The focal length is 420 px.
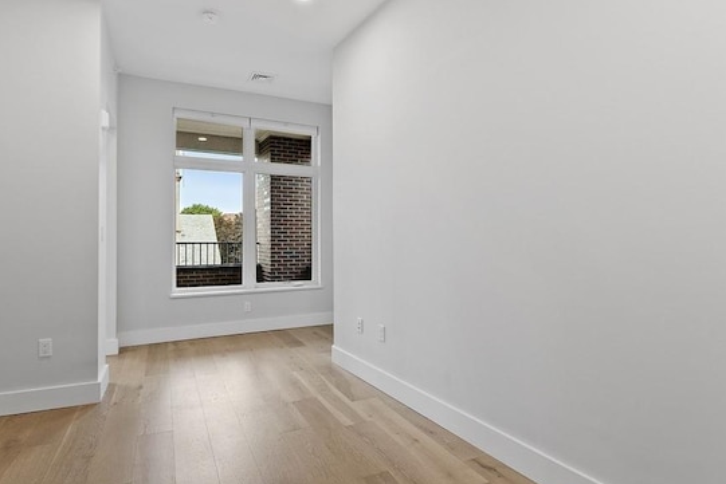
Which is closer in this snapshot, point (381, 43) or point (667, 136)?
point (667, 136)

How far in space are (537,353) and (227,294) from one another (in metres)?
3.63

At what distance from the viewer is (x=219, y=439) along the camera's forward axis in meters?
2.32

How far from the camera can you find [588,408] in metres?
1.76

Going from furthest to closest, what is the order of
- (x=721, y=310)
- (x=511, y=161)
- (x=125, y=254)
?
(x=125, y=254) → (x=511, y=161) → (x=721, y=310)

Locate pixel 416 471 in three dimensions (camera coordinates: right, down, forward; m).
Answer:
(0.25, 1.10, 2.05)

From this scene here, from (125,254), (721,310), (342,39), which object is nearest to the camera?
(721,310)

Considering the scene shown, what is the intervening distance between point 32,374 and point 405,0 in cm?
350

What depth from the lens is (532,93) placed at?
6.43ft

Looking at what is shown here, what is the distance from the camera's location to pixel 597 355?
1722 mm

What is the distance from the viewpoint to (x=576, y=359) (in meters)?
1.80

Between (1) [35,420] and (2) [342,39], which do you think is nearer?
(1) [35,420]

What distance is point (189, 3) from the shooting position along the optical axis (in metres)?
2.92

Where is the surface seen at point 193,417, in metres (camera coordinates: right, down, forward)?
(-1.06, 1.10, 2.60)

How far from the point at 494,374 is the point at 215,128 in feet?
13.6

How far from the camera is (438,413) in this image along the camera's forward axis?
255 centimetres

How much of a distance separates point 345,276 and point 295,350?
1.07 metres

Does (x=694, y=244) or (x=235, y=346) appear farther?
(x=235, y=346)

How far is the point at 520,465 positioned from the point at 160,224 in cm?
397

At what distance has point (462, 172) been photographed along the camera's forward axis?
7.76 feet

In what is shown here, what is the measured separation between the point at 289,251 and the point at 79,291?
2798 mm

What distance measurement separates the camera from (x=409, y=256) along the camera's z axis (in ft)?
9.17

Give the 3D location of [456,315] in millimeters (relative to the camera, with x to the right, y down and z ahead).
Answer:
(531, 417, 2421)
